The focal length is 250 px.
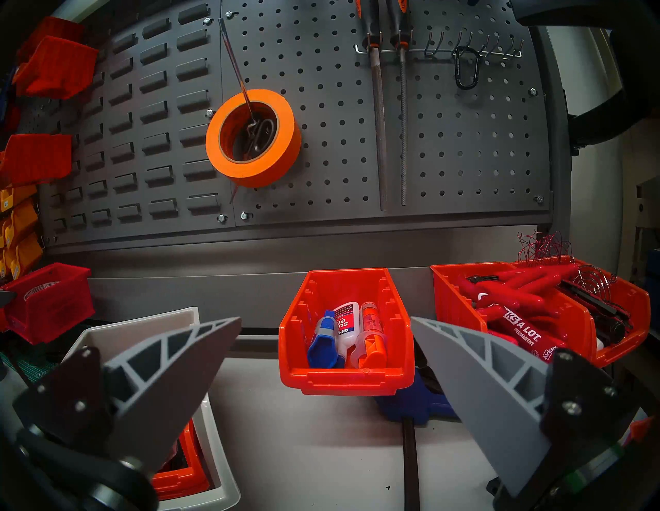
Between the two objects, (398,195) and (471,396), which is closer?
(471,396)

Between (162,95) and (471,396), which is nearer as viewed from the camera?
(471,396)

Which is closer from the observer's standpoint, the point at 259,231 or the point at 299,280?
the point at 299,280

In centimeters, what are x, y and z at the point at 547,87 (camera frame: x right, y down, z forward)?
(31.7, -23.8, 27.5)

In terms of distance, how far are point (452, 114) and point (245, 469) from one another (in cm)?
47.7

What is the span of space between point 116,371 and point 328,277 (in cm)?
28.0

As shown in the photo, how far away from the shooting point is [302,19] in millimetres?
296

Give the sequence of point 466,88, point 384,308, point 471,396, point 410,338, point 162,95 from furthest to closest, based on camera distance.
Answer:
point 162,95 > point 466,88 > point 384,308 > point 410,338 > point 471,396

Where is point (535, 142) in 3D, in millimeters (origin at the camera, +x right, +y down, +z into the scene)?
(290, -154, 296)

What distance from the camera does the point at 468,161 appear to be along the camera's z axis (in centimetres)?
31.3

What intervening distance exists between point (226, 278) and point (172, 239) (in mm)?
125

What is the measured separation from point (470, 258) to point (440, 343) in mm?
440

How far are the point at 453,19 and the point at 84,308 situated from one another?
0.678 metres

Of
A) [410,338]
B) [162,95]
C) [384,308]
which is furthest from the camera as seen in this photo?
[162,95]

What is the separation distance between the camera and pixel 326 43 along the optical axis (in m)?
0.300

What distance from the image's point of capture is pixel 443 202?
32.8 centimetres

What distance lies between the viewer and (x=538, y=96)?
0.281m

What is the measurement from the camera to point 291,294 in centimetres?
34.6

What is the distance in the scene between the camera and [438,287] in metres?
0.295

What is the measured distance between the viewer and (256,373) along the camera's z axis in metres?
0.376

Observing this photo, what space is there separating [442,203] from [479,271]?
0.334ft

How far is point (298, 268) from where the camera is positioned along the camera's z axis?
485 millimetres

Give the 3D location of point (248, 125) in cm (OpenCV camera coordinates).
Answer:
(-10.1, -16.8, 31.6)
